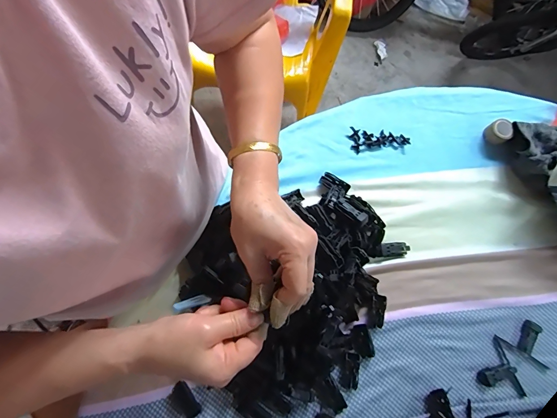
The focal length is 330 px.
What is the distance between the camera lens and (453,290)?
50.9 cm

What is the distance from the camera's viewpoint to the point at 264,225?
0.893 feet

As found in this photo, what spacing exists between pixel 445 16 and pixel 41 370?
7.156 feet

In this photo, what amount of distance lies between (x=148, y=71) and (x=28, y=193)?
0.10m

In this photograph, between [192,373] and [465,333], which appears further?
[465,333]

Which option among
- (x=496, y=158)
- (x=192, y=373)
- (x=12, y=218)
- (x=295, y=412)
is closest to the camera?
(x=12, y=218)

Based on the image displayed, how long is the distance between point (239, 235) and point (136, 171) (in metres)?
0.10

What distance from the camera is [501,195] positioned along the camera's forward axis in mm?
550

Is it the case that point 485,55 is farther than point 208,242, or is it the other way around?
point 485,55

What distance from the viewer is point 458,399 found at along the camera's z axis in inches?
18.59

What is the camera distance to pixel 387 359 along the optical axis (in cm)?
48.3

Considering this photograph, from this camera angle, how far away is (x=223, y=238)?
45.7 centimetres

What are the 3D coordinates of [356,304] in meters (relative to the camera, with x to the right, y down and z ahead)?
(0.114, 0.141, 0.490)

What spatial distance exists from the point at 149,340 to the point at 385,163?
44.8 centimetres

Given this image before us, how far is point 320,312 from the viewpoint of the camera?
0.41 meters

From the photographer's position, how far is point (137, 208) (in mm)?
237

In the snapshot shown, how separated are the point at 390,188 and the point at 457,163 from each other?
0.436 ft

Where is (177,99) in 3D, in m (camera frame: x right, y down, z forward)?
(-0.070, -0.075, 0.226)

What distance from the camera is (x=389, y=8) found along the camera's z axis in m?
1.60

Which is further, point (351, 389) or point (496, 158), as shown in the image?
point (496, 158)

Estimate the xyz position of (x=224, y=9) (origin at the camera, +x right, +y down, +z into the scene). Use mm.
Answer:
(-44, -160, 264)

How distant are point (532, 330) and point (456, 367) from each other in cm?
12.7

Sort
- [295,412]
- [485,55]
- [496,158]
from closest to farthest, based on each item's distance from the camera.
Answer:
[295,412] < [496,158] < [485,55]
